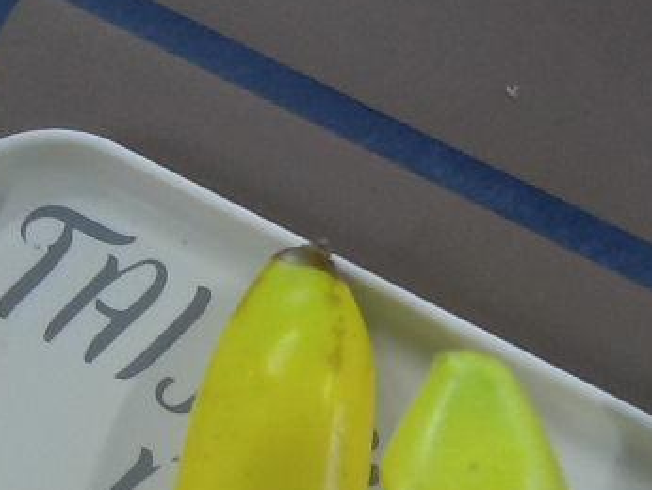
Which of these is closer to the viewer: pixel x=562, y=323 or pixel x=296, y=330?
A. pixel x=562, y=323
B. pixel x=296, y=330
B

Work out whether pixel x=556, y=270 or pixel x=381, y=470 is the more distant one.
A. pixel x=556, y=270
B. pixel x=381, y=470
A

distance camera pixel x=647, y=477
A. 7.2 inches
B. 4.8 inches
A

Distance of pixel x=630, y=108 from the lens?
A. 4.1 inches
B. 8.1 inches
B

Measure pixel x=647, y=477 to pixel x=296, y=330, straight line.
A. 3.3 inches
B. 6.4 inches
A

